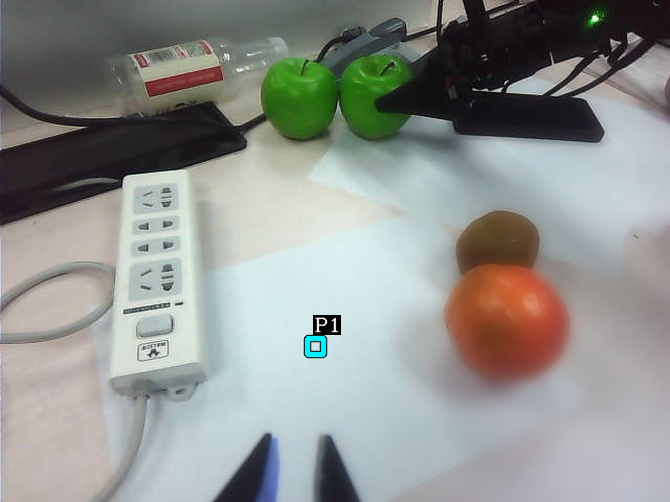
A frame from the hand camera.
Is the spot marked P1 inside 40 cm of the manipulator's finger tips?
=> yes
